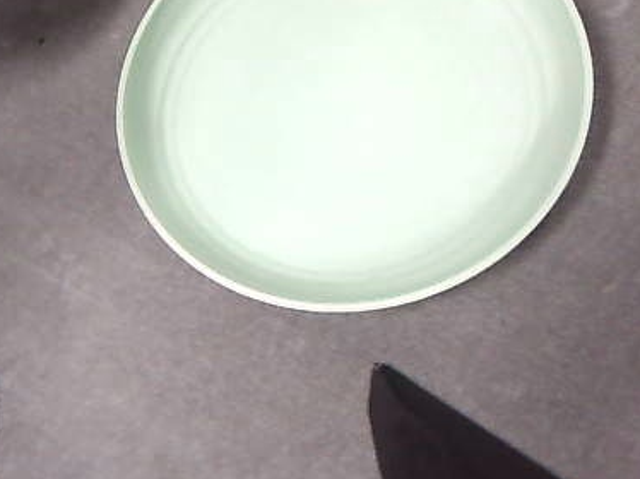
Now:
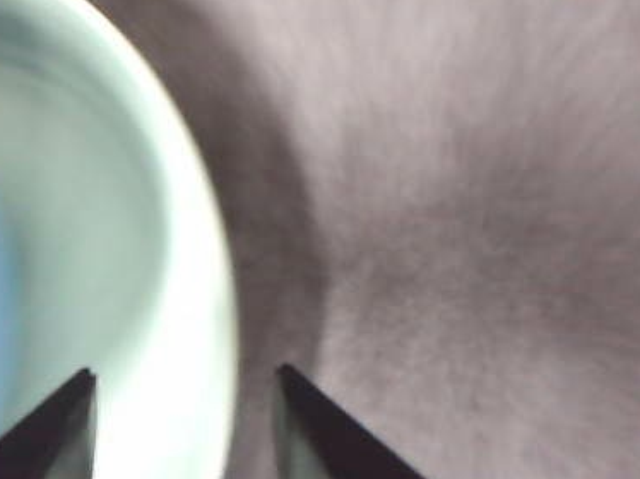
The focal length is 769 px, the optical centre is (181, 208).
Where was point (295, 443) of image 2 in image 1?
on the gripper
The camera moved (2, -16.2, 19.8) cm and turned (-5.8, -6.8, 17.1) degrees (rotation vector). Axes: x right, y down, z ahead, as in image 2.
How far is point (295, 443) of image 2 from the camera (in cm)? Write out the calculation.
Same point in image 1: it moves with the camera, so can't triangulate
Depth by eye ≈ 10.3 cm
